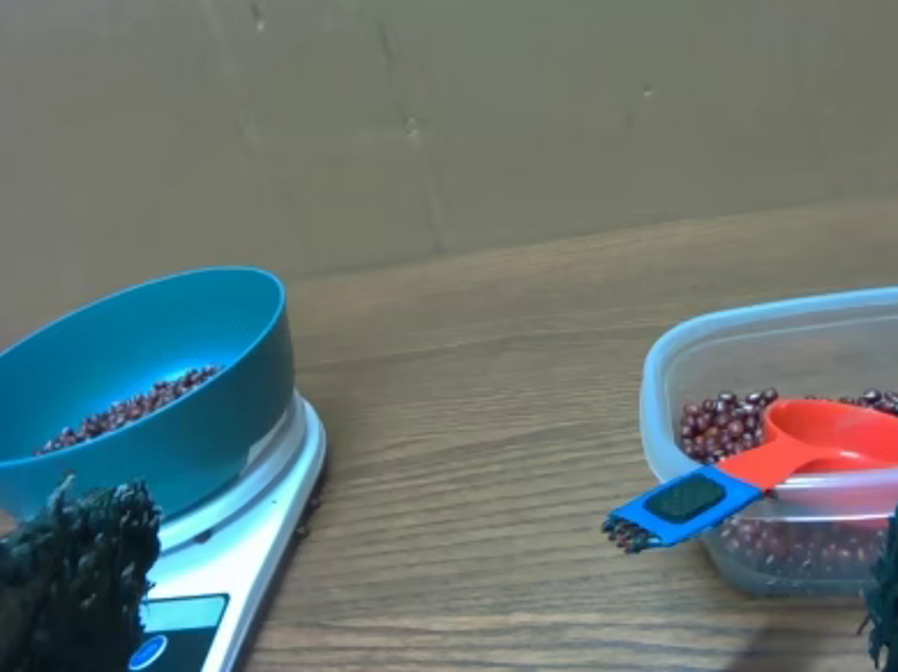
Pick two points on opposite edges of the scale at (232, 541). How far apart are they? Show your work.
Physical span ~ 5.1 cm
Edges: (184, 514), (280, 565)
Span in pixels = sqrt((280 - 184)**2 + (565 - 514)**2) = 109 px
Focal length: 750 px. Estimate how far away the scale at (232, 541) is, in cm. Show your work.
Depth = focal length * physical span / span in pixels = 750 * 5.1 / 109 = 35.1 cm
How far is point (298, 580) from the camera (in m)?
0.35
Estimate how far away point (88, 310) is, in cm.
42.9
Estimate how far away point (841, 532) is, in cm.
25.2
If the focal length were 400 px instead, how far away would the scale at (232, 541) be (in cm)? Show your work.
Depth = focal length * physical span / span in pixels = 400 * 5.1 / 109 = 18.7 cm
